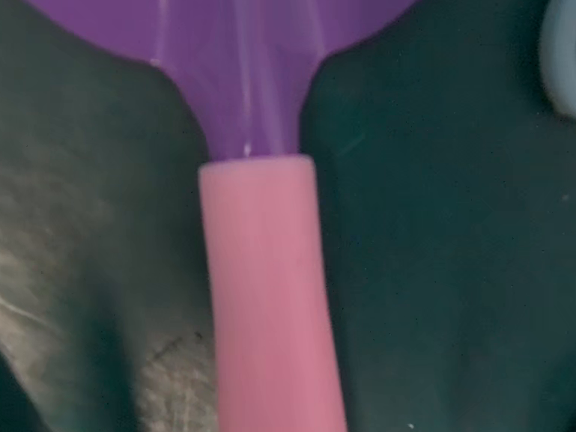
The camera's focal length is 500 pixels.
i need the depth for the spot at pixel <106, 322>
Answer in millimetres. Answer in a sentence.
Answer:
The depth of the spot at pixel <106, 322> is 88 mm.
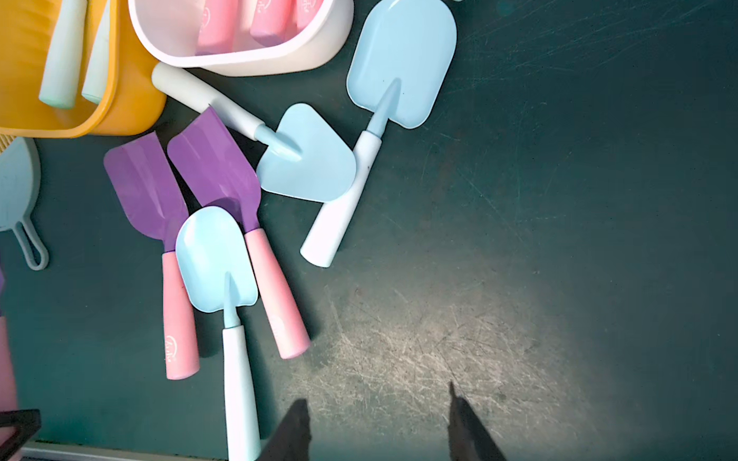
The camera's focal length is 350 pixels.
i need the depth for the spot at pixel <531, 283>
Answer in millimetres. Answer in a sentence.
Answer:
The depth of the spot at pixel <531, 283> is 258 mm.
